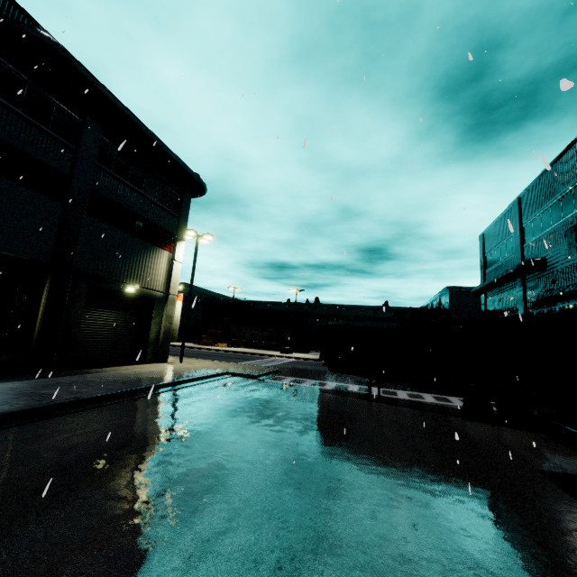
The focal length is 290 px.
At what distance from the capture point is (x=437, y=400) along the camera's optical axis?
51.8 ft

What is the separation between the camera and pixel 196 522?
13.8 ft

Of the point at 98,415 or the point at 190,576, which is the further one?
the point at 98,415

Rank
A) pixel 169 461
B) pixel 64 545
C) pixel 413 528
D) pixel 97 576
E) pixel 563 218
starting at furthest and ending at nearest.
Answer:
1. pixel 563 218
2. pixel 169 461
3. pixel 413 528
4. pixel 64 545
5. pixel 97 576

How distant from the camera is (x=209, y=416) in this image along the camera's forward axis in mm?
9414

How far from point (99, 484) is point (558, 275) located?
2424 centimetres

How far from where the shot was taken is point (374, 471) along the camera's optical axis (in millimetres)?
6383

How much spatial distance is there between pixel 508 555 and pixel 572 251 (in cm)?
1887

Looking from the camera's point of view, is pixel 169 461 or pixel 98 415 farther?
pixel 98 415

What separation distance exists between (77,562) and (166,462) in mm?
2709

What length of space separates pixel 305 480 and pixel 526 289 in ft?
78.9

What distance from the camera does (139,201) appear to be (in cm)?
1828

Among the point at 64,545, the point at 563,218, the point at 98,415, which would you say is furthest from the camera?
the point at 563,218

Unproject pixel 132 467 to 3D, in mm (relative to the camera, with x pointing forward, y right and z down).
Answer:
(5668, -3073, 3516)

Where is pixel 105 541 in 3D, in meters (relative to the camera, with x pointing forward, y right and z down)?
(3.70, -2.35, 3.24)

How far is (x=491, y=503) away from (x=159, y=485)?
20.1ft

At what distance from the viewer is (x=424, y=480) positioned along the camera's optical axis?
20.0 ft

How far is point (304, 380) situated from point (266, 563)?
15909mm

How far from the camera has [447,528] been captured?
453 centimetres

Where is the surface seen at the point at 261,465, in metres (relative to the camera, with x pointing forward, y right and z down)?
(6.20, -0.59, 3.81)

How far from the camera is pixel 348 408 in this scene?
12148 millimetres

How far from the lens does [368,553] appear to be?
152 inches
